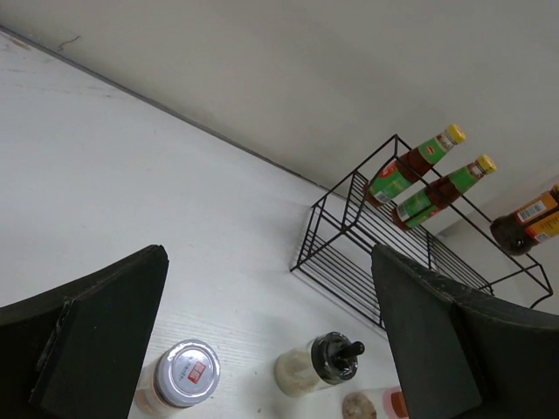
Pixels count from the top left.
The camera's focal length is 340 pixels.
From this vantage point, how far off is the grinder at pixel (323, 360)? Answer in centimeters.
42.4cm

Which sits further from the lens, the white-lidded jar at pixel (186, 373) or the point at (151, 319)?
the white-lidded jar at pixel (186, 373)

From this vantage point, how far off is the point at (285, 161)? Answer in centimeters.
80.0cm

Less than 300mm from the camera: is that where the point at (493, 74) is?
no

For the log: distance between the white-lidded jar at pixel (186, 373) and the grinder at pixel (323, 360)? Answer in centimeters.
17.3cm

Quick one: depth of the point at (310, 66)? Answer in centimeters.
62.6cm

